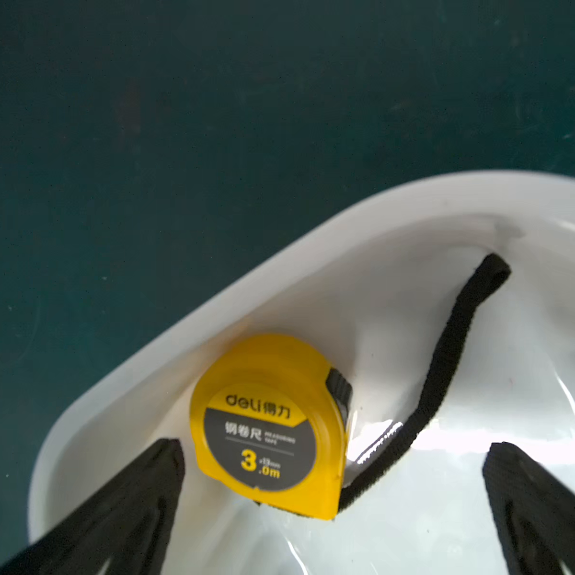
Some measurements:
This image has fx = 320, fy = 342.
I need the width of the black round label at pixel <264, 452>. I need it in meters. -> 0.024 m.
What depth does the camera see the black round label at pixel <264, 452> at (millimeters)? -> 106 mm.
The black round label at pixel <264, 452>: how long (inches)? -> 1.5 in.
